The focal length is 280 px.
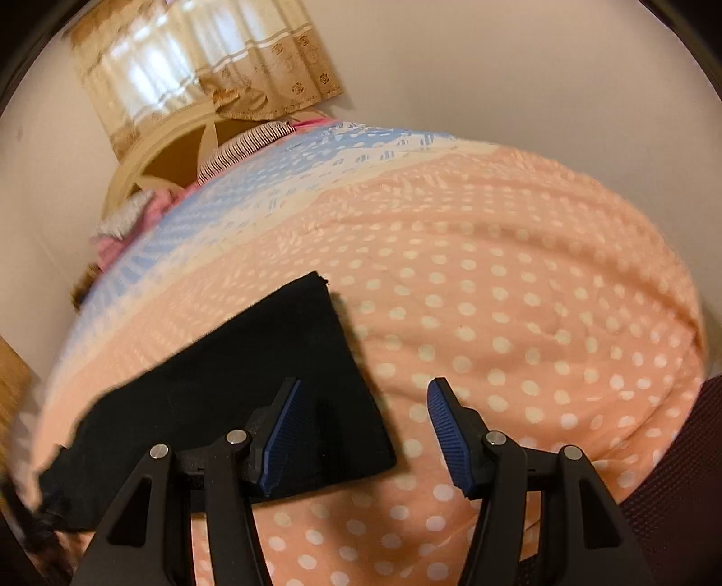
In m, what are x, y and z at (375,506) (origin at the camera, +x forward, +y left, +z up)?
(0.107, -0.005, -0.092)

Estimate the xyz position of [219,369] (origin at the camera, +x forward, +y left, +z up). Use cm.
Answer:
(15.1, 8.8, -3.6)

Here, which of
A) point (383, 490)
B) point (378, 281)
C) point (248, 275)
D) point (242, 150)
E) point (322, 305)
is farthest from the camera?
point (242, 150)

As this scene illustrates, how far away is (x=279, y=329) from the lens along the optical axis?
0.153 metres

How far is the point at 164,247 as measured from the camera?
24.15 inches

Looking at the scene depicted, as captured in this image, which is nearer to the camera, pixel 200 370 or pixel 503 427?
pixel 503 427

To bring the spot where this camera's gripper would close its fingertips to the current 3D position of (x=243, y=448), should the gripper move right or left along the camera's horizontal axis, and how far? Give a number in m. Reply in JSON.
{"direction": "left", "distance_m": 0.036}

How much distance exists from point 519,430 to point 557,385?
0.105ft

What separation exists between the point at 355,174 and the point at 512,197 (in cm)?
28.0

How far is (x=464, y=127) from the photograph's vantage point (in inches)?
47.09

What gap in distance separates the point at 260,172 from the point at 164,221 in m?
0.581

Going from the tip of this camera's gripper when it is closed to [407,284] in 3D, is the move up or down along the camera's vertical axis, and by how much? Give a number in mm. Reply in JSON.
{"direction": "up", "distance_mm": 53}

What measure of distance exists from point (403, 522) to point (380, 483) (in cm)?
2.3

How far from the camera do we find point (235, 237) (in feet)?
1.357

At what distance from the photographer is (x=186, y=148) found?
1.235 m

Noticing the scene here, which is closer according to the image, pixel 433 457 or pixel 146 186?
pixel 433 457

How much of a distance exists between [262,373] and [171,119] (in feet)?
6.196

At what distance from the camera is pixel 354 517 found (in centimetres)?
10.7

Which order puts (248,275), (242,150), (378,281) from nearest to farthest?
(378,281)
(248,275)
(242,150)

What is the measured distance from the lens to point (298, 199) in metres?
0.427

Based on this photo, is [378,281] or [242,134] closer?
[378,281]

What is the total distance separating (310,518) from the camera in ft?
0.371

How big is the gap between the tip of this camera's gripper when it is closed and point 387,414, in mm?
18

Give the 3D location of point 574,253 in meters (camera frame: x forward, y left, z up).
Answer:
(0.150, -0.146, 0.040)

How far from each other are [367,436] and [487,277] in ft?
0.377

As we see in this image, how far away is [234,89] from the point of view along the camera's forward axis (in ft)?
3.709

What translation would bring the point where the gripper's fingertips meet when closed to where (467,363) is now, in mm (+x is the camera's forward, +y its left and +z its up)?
(5, -52, 10)
